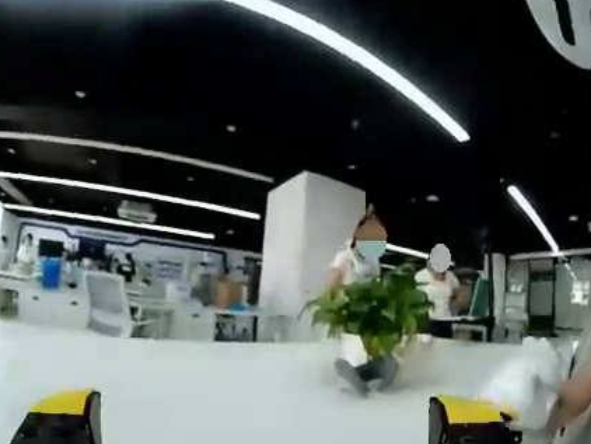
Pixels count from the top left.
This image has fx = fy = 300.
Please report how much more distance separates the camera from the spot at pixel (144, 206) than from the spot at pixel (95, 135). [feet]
5.9 ft.
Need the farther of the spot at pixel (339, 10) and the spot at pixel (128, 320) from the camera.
The spot at pixel (128, 320).
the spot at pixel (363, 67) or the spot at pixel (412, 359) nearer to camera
The spot at pixel (412, 359).
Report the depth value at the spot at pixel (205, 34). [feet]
5.2 ft.
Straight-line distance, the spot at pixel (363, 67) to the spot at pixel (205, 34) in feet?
3.4 ft.
